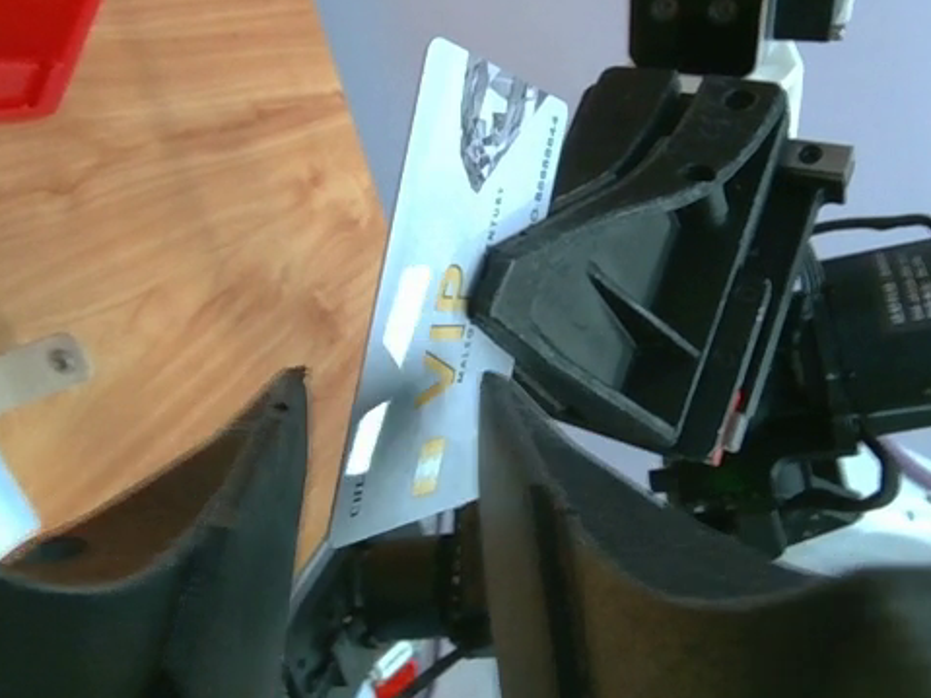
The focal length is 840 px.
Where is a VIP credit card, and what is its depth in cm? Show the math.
Pixel: (488, 123)
Edge pixels: (397, 525), (502, 69)
Size in pixels = √((502 − 397)² + (525 − 69)²) = 468 px
Physical size ≈ 8.5 cm
Distance from the camera = focal length × physical size / size in pixels = 840 × 8.5 / 468 = 15.3 cm
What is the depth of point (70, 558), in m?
0.069
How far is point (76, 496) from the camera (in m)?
0.353
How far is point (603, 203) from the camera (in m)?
0.189
